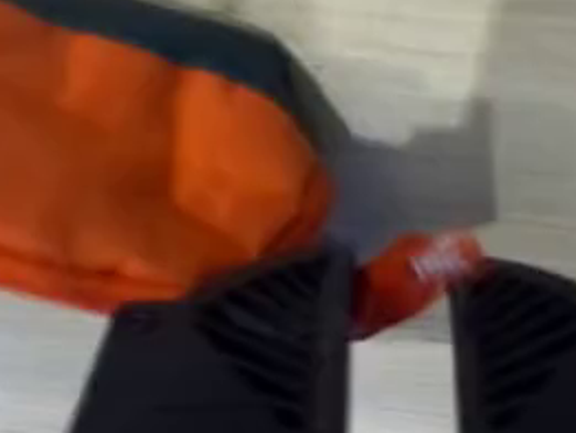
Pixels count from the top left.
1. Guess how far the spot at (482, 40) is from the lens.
22.1cm.
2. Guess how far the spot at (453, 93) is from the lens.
22.9cm.
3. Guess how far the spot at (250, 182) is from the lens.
21.3cm.
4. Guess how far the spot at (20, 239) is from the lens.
18.3cm.
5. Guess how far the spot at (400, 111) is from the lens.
23.4cm.
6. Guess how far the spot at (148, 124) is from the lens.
21.9cm.
